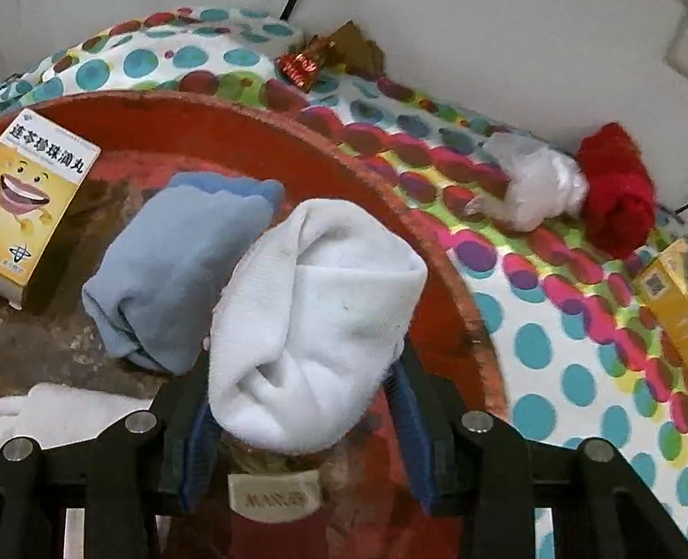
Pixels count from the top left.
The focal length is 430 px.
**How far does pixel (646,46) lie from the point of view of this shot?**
21.6 centimetres

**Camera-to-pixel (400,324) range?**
10.0 centimetres

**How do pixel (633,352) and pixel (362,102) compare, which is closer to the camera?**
pixel (633,352)

